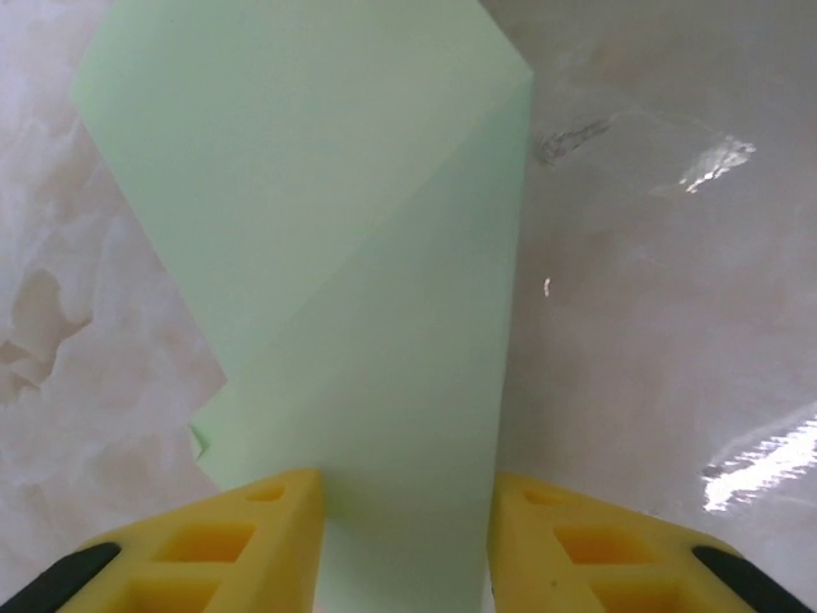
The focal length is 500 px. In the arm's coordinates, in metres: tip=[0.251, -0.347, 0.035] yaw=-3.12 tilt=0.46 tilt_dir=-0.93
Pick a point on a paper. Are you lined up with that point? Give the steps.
Paper: at (315, 158)
Spot straight below the gripper: (407, 489)
Error right in the picture ≈ -0.026 m
Error up in the picture ≈ 0.067 m
Picture right, in the arm's axes = (cos(yaw), sin(yaw)) = (cos(-3.12), sin(-3.12)) = (-1.000, -0.022)
Picture up, in the arm's axes = (-sin(yaw), cos(yaw)) = (0.022, -1.000)
Move = error right × picture right + error up × picture up = -0.026 × (-1.000, -0.022) + 0.067 × (0.022, -1.000) = (0.027, -0.066) m
Target = tip + move = (0.251, -0.347) + (0.027, -0.066) = (0.278, -0.413) m
Length of the move = √(0.027² + (-0.066)²) = 0.071 m
Lined up (within 0.02 m)? 0.071 ≥ 0.02, so no
